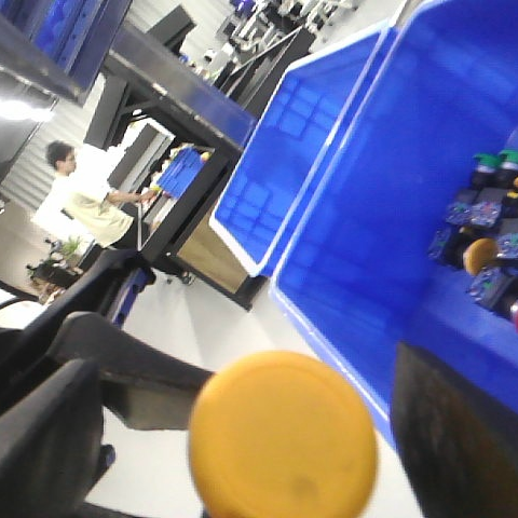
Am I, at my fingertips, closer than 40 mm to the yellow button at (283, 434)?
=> yes
